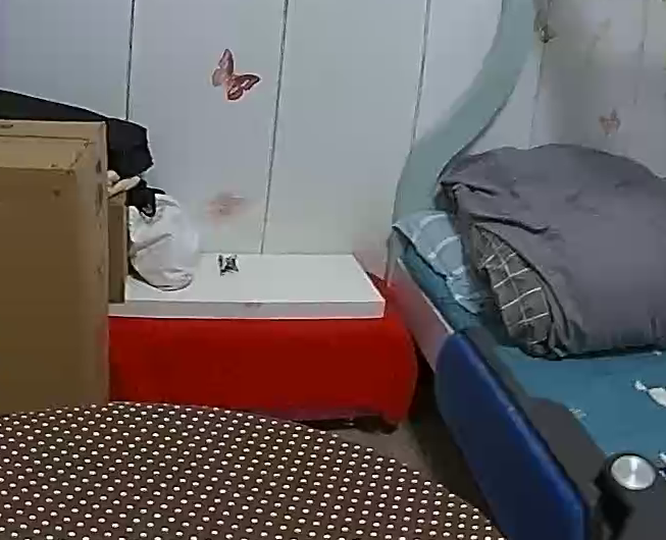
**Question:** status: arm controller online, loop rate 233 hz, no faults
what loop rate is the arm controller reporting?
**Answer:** 233 hz

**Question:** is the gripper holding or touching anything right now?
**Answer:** no, there's no gripper in view and nothing seems to be held.

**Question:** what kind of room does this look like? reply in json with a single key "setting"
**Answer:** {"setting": "bedroom"}

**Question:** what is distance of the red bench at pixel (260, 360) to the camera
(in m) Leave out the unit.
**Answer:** 1.51

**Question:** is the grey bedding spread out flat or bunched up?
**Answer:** it's bunched up in a pile on the bed.

